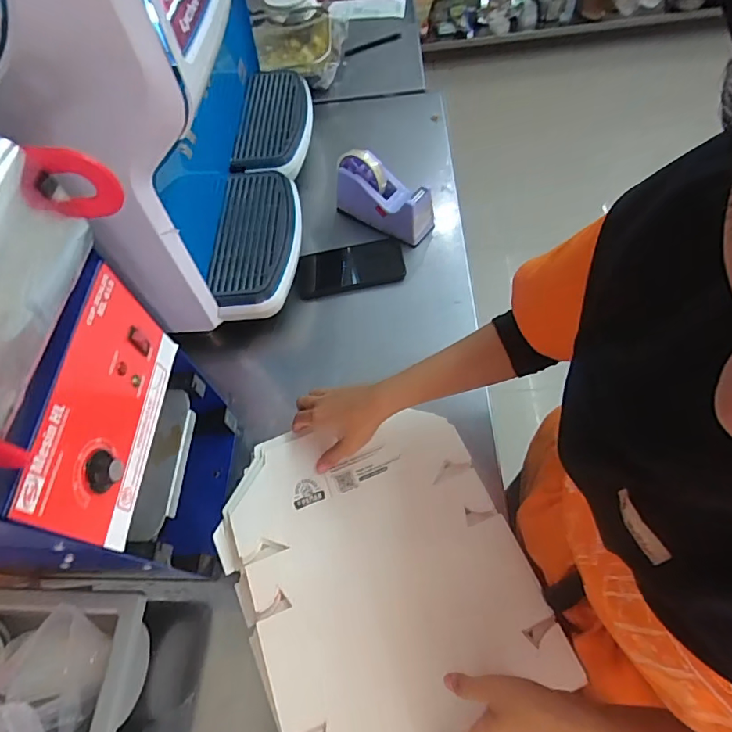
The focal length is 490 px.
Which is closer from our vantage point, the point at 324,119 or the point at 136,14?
the point at 136,14

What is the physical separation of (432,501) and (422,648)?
0.152 m

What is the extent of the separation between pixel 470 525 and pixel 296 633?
221mm

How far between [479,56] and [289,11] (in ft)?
5.399

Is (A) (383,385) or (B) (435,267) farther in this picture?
(B) (435,267)

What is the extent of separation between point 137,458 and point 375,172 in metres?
0.551

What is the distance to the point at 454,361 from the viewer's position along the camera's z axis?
0.537 metres

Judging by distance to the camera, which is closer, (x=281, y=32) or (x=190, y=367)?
(x=190, y=367)

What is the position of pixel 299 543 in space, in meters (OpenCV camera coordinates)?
(-0.076, 0.203, 0.565)

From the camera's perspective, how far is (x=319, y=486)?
1.953 ft

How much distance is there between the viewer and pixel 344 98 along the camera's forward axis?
1.005m

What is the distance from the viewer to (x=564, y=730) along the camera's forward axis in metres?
0.381

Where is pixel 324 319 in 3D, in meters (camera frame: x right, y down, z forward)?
(-0.065, -0.072, 0.764)

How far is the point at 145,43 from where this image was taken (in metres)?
0.362

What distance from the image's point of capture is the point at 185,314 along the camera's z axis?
0.682 m

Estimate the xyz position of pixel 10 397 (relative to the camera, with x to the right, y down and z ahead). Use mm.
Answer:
(-183, 16, 253)

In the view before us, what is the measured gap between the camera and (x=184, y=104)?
413 millimetres

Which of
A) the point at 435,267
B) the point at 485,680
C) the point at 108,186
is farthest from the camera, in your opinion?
the point at 435,267

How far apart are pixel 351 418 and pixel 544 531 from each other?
234 mm

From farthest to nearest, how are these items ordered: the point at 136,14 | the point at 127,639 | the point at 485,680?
1. the point at 127,639
2. the point at 485,680
3. the point at 136,14

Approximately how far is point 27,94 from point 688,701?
23.88 inches

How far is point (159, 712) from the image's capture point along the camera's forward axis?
1.743ft

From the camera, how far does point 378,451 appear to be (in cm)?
61.1
